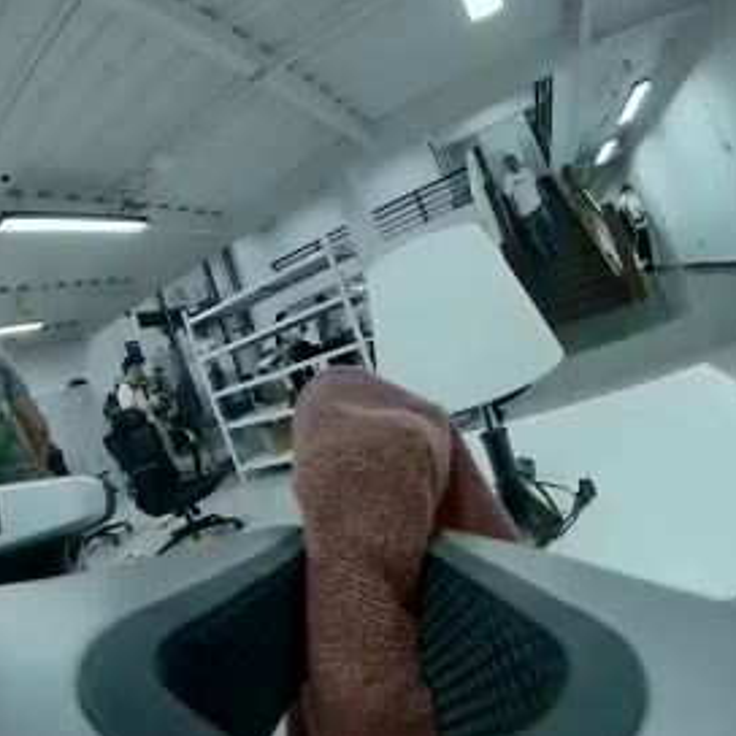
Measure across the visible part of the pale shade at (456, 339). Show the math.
Real size ≈ 18.3 cm
Opposite edges: (398, 248), (495, 398)
Size in the image = √((495 - 398)² + (398 - 248)²) = 179 px
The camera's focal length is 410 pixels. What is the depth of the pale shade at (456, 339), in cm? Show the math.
Depth = focal length · real size / size in the image = 410 · 18.3 / 179 = 41.9 cm
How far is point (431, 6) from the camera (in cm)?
226.2
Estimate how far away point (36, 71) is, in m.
1.61
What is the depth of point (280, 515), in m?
3.01
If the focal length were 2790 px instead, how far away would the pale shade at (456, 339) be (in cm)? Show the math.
Depth = focal length · real size / size in the image = 2790 · 18.3 / 179 = 285.2 cm
